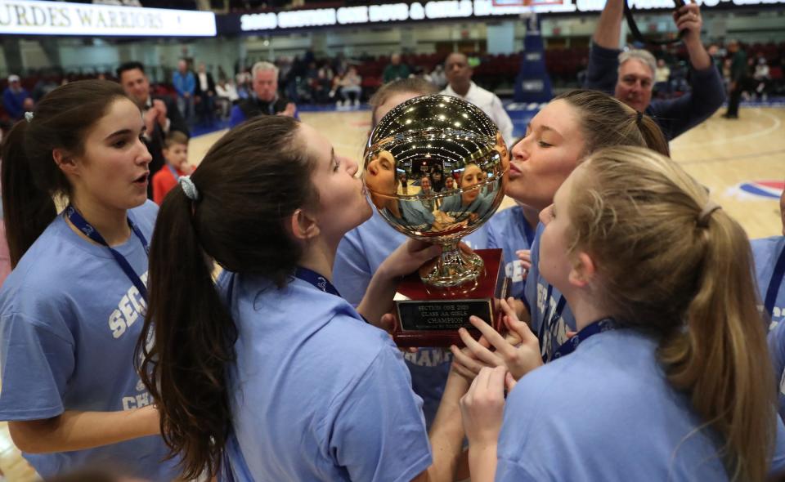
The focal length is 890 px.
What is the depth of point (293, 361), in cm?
137.3
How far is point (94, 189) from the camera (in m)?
1.889
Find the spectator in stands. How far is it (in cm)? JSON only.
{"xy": [151, 114], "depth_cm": 398.2}
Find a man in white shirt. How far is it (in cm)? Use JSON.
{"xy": [475, 93], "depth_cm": 457.4}
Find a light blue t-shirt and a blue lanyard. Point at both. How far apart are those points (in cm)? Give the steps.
Light blue t-shirt: pixel (357, 280), depth ≈ 195.1 cm
Blue lanyard: pixel (114, 252), depth ≈ 189.4 cm
Gap in the image plane ≈ 51.6 cm
Depth gap = 195.1 − 189.4 = 5.7 cm
Distance = √(gap in the image plane² + depth gap²) = √(51.6² + 5.7²) = 51.9 cm
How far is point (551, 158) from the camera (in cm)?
167.5
